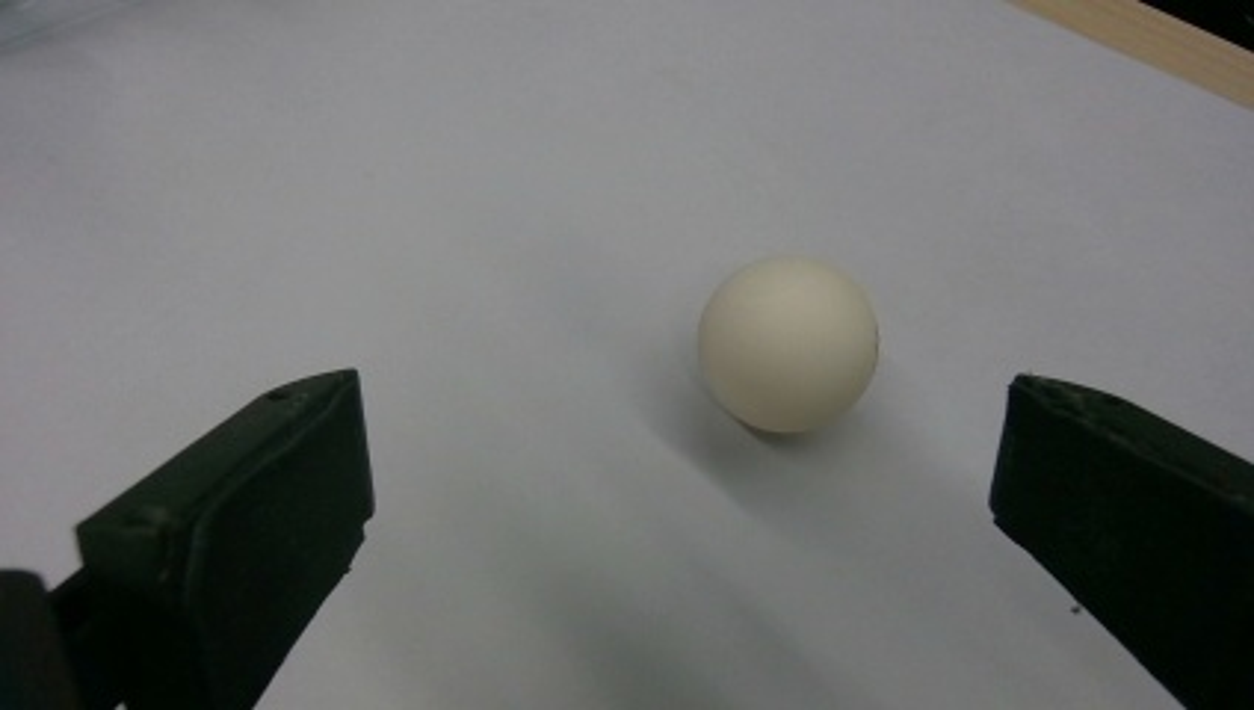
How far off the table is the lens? It's 0.142 m up.
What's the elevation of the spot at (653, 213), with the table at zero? Its height is 0.000 m.
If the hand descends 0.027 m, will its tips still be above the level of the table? yes
